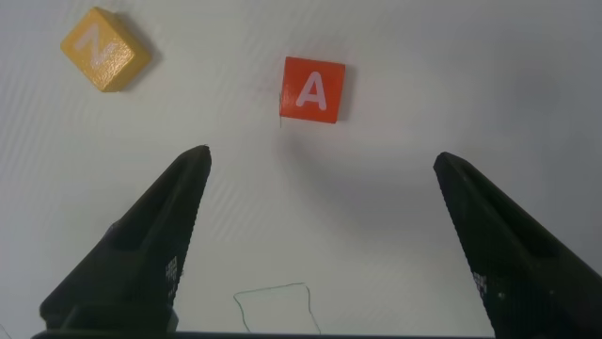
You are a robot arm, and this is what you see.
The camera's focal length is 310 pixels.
[request] Check the photo: how much farther is the point at (153, 121) than the block near (313, 90)? I need it in inches. A rough figure will do. Format: JSON
[reply] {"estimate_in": 1}
[request] Tell me which of the point at (543, 95) and the point at (181, 298) is more distant from the lens. Format: JSON
[reply] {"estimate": "point at (181, 298)"}
[request] Please report the distance between the lens and the point at (340, 293). I need it in inches. A rough figure will do. Format: JSON
[reply] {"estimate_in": 8}
[request] How far off is the point at (36, 88) from the block near (313, 90)? I need it in inches. A rough figure will do. Format: JSON
[reply] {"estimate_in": 6}
[request] Is the point at (253, 37) less than 9 inches from the camera? Format: JSON
[reply] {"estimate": true}
[request] Camera distance of the point at (577, 197)? I need it in inches. A rough figure will do. Format: JSON
[reply] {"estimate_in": 7}
